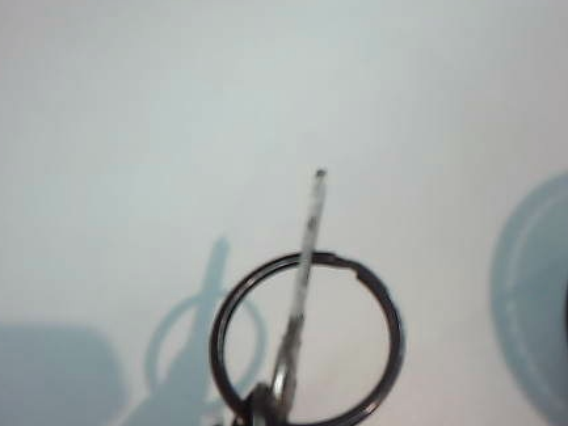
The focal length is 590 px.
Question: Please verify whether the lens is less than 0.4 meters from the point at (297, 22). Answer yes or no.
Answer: Yes.

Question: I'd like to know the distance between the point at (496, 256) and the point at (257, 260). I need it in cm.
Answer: 7.4

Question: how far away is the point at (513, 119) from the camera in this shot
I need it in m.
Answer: 0.196

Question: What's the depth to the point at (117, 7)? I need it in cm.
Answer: 18.7

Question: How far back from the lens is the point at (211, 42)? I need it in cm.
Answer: 18.8

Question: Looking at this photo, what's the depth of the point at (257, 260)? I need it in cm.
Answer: 17.2

